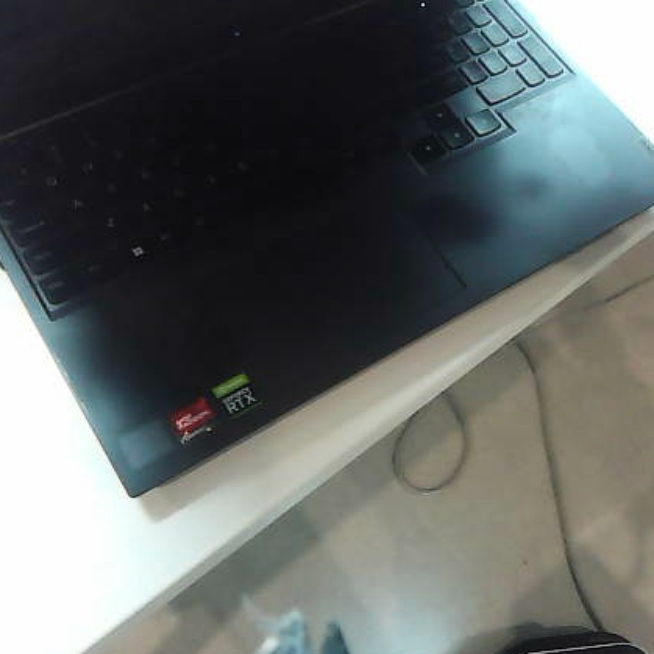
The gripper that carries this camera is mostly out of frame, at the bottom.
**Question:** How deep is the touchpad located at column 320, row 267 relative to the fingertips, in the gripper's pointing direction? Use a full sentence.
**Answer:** The remaining forward travel before the fingers are even with the touchpad located at column 320, row 267 is 28.7cm.

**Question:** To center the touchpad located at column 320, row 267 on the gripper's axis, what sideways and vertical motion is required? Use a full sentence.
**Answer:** To center the touchpad located at column 320, row 267 on the tool axis, the gripper moves 2.5cm to the left and 5.7cm down.

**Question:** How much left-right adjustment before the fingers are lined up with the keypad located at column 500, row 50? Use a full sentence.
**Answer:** The arm's lateral step to align the jaws with the keypad located at column 500, row 50 is 8.1cm to the right.

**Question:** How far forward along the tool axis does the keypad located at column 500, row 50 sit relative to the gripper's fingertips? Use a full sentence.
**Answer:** To be level with the keypad located at column 500, row 50, the gripper must still advance 42.9cm.

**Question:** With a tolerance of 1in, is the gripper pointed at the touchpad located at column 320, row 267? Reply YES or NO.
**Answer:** NO

